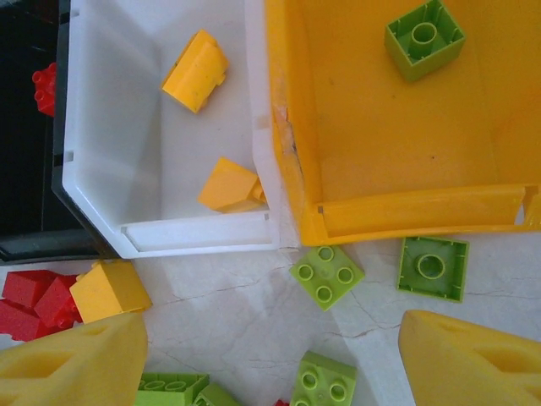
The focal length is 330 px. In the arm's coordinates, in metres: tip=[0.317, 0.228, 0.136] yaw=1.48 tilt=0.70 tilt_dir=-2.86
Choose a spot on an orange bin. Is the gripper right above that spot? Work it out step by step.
Orange bin: at (380, 212)
Going straight down, the gripper lands at: (323, 296)
Error right in the image ≈ 0.033 m
Error up in the image ≈ 0.042 m
Image right, in the arm's axes = (cos(yaw), sin(yaw)) = (cos(1.48), sin(1.48)) = (0.091, 0.996)
Image up, in the arm's axes = (-sin(yaw), cos(yaw)) = (-0.996, 0.091)
Move = error right × image right + error up × image up = 0.033 × (0.091, 0.996) + 0.042 × (-0.996, 0.091) = (-0.039, 0.037) m
Target = tip + move = (0.317, 0.228) + (-0.039, 0.037) = (0.278, 0.265) m
Length of the move = √((-0.039)² + 0.037²) = 0.054 m
Lined up (within 0.02 m)? 0.054 ≥ 0.02, so no
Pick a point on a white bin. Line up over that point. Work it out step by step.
White bin: at (152, 233)
Going straight down, the gripper lands at: (323, 296)
Error right in the image ≈ -0.100 m
Error up in the image ≈ 0.038 m
Image right, in the arm's axes = (cos(yaw), sin(yaw)) = (cos(1.48), sin(1.48)) = (0.091, 0.996)
Image up, in the arm's axes = (-sin(yaw), cos(yaw)) = (-0.996, 0.091)
Move = error right × image right + error up × image up = -0.100 × (0.091, 0.996) + 0.038 × (-0.996, 0.091) = (-0.047, -0.096) m
Target = tip + move = (0.317, 0.228) + (-0.047, -0.096) = (0.270, 0.132) m
Length of the move = √((-0.047)² + (-0.096)²) = 0.107 m
Lined up to begin with (within 0.02 m)? 0.107 ≥ 0.02, so no
